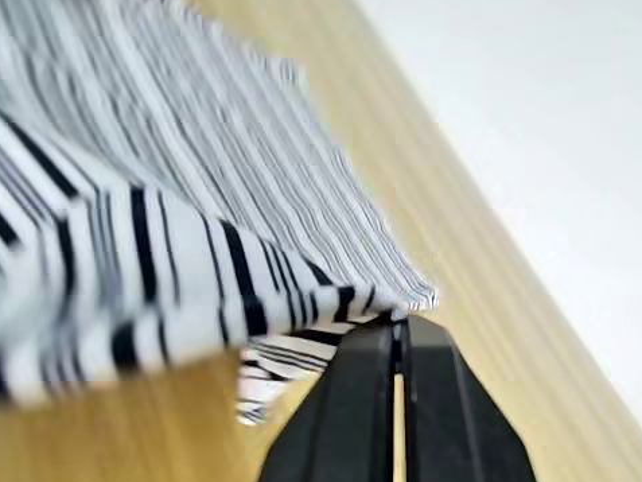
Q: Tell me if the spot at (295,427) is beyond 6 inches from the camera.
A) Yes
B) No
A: B
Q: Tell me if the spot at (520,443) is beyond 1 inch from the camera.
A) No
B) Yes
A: B
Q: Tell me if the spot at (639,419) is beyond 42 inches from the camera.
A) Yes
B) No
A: B
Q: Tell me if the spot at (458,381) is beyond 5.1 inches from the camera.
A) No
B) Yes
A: A
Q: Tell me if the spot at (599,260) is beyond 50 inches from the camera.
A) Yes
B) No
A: B
